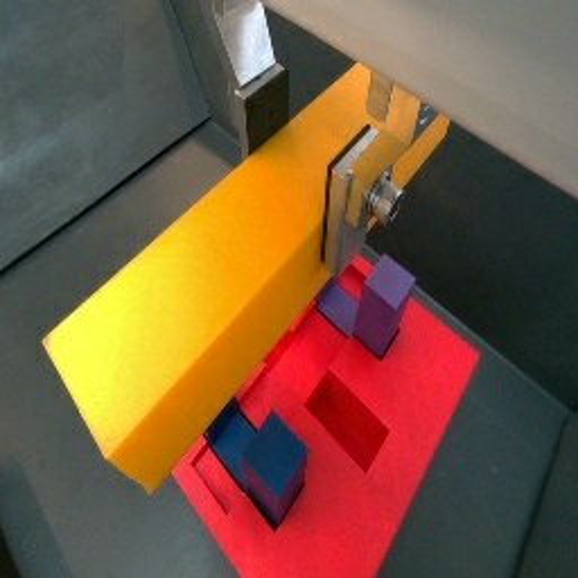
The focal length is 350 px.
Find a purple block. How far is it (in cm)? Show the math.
Location: (387, 292)
Endpoints: (361, 298), (401, 313)
Apparent span = √((401 - 361)² + (313 - 298)²) = 43 px
Physical span ≈ 3.2 cm
Depth = focal length · physical span / apparent span = 350 · 3.2 / 43 = 26.0 cm
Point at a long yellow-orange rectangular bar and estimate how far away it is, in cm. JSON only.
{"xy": [156, 353], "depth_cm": 9.9}
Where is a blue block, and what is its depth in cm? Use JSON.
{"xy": [274, 463], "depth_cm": 21.4}
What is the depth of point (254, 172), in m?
0.133
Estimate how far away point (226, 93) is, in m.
0.499
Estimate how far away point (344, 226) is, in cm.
11.6
